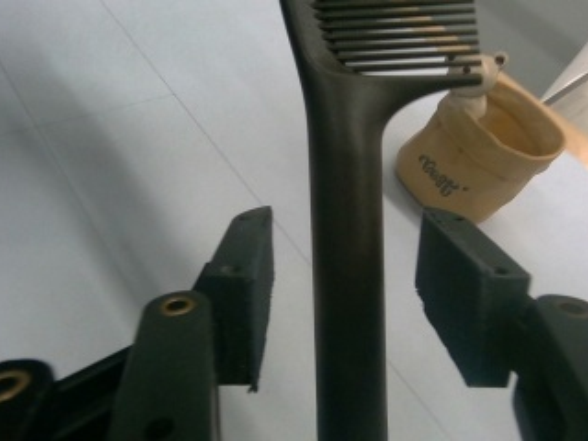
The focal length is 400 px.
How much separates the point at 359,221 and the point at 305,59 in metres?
0.04

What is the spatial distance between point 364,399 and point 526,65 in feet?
5.93

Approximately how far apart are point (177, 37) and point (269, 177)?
16.6 centimetres

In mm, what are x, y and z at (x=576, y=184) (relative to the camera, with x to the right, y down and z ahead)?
(252, -32, 345)

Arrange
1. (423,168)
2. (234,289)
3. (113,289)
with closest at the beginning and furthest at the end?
(234,289), (113,289), (423,168)

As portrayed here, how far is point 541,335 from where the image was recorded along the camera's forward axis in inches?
2.50

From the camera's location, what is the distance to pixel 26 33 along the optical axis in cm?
30.2

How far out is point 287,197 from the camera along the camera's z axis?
266 millimetres

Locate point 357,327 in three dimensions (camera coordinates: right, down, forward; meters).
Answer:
(0.013, 0.022, 0.082)

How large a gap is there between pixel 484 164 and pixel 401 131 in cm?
11.4

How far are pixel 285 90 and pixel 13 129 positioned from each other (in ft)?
0.63

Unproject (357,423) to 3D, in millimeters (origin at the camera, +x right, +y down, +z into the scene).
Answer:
(13, 42, 82)

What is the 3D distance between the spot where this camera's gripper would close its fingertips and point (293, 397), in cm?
11.4

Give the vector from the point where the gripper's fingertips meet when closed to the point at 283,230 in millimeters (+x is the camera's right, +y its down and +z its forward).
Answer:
(-19, 0, 138)

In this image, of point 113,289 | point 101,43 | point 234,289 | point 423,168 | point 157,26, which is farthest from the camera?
point 157,26

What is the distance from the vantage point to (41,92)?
10.70 inches

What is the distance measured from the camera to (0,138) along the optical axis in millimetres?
244

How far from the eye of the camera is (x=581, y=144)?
42.5 centimetres

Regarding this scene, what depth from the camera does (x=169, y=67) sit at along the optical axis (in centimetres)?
31.7

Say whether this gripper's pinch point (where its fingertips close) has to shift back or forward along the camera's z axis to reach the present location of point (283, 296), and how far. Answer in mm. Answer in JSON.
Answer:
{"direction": "forward", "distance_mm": 111}

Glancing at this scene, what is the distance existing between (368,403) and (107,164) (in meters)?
0.22

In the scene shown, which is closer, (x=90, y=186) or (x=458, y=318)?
(x=458, y=318)

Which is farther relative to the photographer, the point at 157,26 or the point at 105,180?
the point at 157,26

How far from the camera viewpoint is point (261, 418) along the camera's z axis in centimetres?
18.5

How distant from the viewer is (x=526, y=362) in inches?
2.66

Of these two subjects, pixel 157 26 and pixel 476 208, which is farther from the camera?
pixel 157 26

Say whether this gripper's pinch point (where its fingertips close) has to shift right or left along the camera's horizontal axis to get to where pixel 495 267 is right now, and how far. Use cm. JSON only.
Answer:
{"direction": "right", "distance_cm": 2.5}
